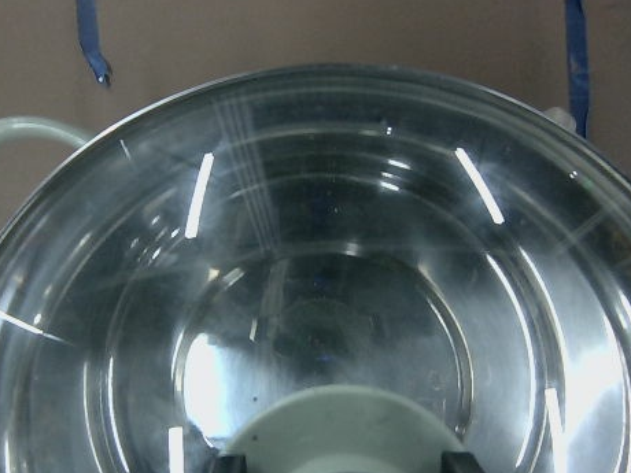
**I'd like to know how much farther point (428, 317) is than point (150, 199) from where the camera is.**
62 mm

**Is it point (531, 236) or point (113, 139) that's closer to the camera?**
point (113, 139)

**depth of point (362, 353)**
288 mm

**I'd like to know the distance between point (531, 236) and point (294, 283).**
104 mm

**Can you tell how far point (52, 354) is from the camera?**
217 mm

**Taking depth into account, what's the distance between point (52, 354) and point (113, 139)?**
80 mm

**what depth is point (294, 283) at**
283 mm

